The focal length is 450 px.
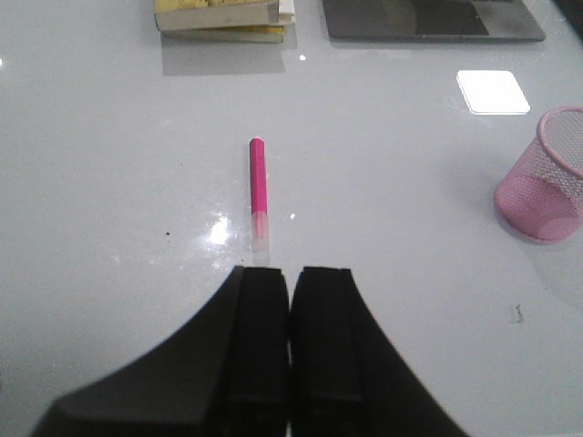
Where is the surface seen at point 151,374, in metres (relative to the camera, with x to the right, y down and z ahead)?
(-0.023, 0.028, 0.073)

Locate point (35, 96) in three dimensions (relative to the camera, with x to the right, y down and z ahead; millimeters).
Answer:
(-285, -112, 499)

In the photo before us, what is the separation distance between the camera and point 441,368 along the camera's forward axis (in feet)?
1.15

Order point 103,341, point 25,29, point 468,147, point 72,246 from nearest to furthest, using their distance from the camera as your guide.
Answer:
1. point 103,341
2. point 72,246
3. point 468,147
4. point 25,29

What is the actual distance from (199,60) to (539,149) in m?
0.39

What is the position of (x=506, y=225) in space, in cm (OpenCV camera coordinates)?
(20.8, 2.6, 43.6)

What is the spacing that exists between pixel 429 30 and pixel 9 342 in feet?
1.93

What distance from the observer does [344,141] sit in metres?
0.49

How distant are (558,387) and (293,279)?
8.75 inches

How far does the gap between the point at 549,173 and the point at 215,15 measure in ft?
1.28

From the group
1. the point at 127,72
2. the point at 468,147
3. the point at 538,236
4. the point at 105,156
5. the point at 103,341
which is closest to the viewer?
the point at 103,341

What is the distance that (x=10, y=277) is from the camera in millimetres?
372

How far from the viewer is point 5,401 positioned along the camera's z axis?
0.32 m

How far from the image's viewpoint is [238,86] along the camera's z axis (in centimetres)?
53.2

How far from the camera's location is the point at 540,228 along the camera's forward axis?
41.4 cm

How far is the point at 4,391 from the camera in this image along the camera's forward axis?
1.049 ft

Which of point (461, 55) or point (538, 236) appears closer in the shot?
point (538, 236)

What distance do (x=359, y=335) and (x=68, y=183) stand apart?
41.4cm

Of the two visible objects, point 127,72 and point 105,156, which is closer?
point 105,156

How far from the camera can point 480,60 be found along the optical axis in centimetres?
59.0

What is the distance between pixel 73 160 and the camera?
44.9 cm

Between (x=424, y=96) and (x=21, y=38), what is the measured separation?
50.0 cm

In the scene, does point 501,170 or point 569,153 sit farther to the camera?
point 501,170
